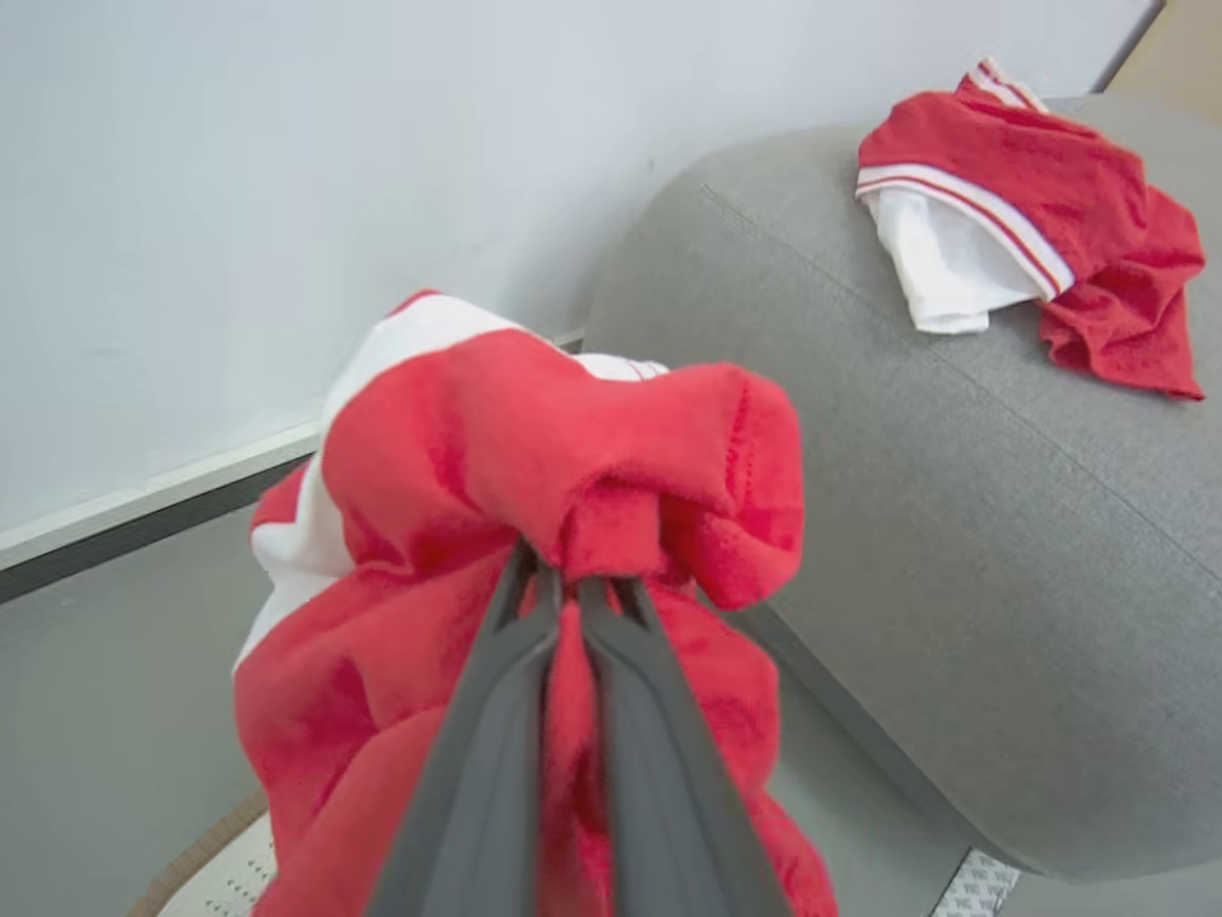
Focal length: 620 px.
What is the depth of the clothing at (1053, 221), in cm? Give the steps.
Physical span ~ 20.5 cm
Opposite edges: (861, 169), (1203, 263)
Span in the image = sqrt((1203 - 861)**2 + (263 - 169)**2) = 355 px
Depth = focal length * physical span / span in the image = 620 * 20.5 / 355 = 35.8 cm
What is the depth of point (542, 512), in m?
0.088
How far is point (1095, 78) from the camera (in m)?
1.134
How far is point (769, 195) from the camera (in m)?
0.419
